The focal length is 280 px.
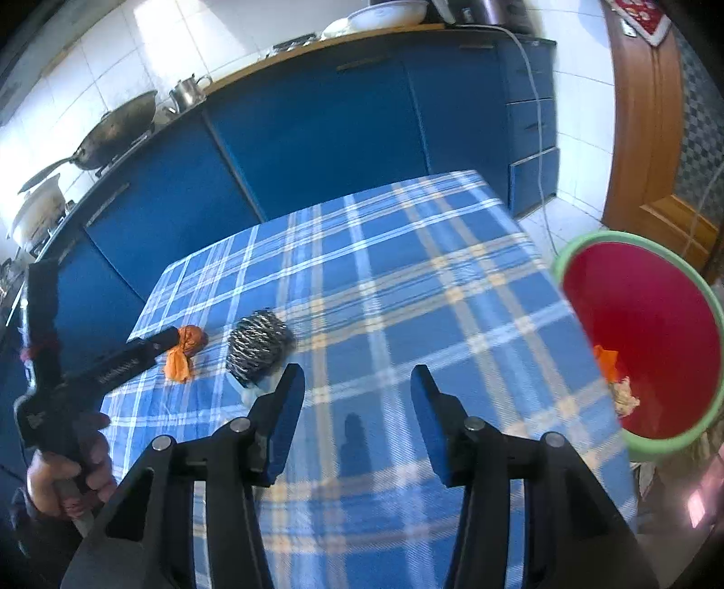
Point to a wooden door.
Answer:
(647,113)

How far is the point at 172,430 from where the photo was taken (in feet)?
0.667

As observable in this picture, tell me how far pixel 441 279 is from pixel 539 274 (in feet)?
0.280

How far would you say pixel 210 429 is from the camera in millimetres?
195

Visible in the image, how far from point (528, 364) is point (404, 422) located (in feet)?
0.292

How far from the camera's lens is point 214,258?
0.390 m

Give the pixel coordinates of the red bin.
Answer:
(652, 335)

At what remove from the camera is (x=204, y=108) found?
39.0 centimetres

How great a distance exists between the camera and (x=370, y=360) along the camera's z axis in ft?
0.643

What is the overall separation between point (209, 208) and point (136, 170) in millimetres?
200

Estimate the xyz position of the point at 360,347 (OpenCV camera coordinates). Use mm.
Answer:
(1, 36, 206)

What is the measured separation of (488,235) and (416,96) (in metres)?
0.554

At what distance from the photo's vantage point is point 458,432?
7.3 centimetres

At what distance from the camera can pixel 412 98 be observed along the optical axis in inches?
22.02

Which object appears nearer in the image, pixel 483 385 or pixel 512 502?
pixel 512 502

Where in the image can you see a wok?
(113,132)

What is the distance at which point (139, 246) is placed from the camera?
48.5 cm

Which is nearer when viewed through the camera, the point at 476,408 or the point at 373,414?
the point at 476,408

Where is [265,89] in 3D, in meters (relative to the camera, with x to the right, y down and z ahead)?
(-0.189, -0.425, 0.422)

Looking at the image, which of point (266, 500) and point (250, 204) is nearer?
point (266, 500)
